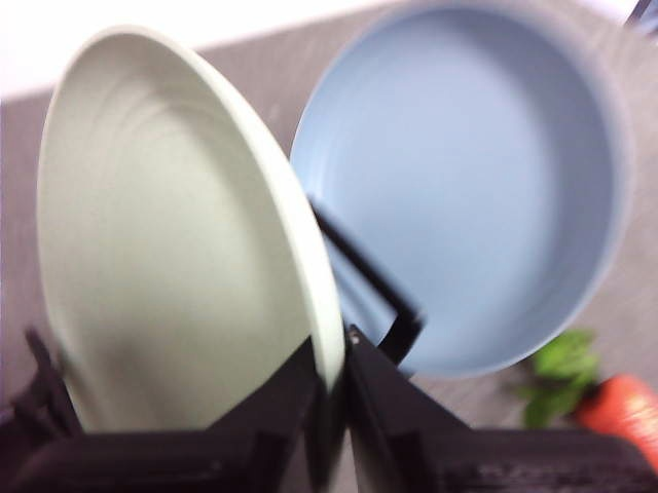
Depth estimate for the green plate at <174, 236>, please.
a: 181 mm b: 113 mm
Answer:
a
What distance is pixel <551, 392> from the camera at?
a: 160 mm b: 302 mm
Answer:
b
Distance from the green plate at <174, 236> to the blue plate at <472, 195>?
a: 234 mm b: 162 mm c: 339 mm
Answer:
b
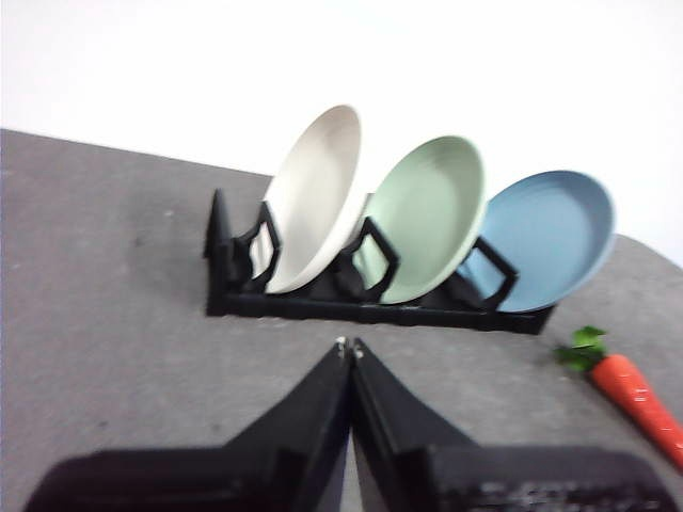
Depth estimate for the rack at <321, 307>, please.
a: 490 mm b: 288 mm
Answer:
a
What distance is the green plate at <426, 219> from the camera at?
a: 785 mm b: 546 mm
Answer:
b
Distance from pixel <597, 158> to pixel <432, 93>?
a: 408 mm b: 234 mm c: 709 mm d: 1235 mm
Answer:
a
